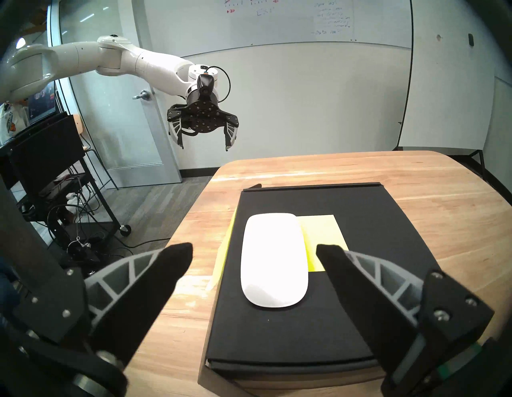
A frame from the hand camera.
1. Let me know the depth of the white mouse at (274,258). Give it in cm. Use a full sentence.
In camera coordinates, the white mouse at (274,258) has a depth of 17.0 centimeters.
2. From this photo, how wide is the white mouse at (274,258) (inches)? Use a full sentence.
To fit around the white mouse at (274,258), the fingers should spread 2.3 inches.
